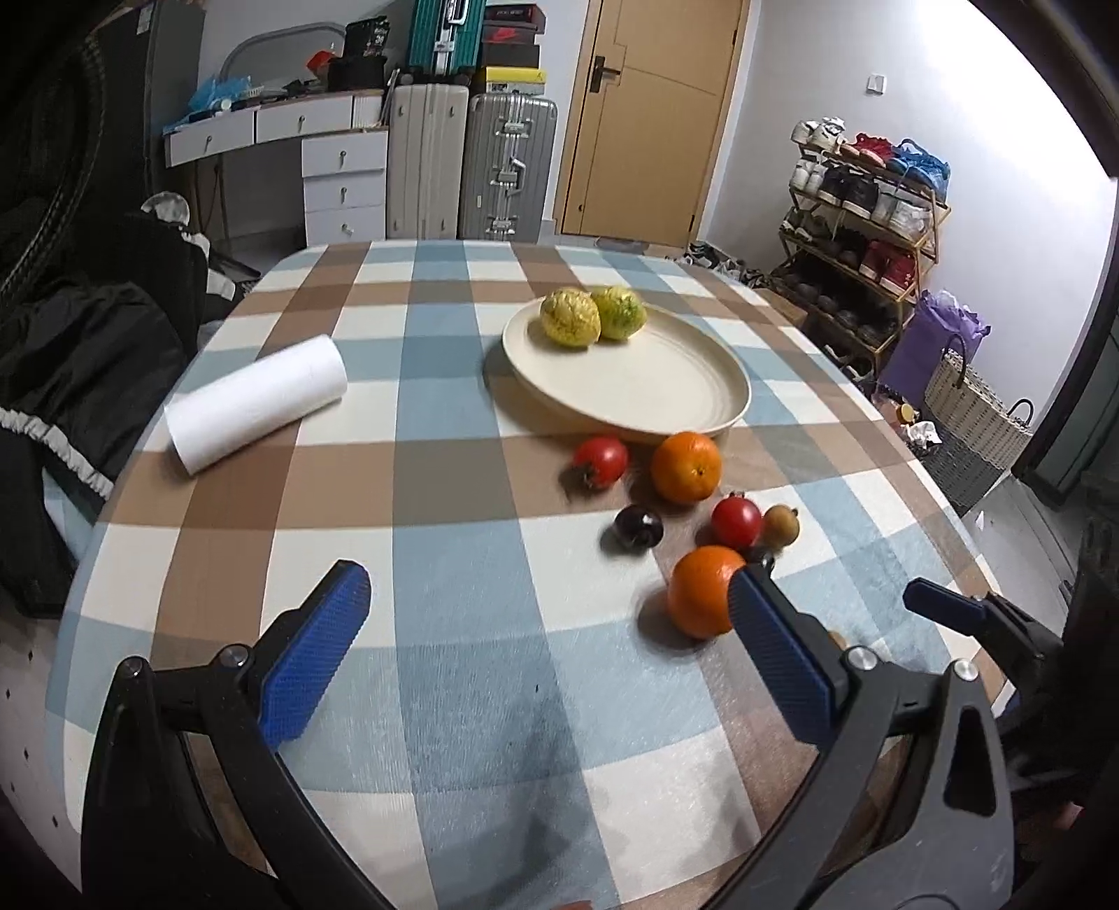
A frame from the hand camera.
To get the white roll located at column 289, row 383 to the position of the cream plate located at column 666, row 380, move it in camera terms 27.9 centimeters to the right, 1.5 centimeters up and 11.6 centimeters forward.
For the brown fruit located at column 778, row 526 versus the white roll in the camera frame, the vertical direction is down.
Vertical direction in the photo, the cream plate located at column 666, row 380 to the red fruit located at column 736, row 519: down.
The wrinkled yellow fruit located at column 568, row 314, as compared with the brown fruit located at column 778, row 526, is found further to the left in the image.
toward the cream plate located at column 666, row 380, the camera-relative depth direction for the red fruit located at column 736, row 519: farther
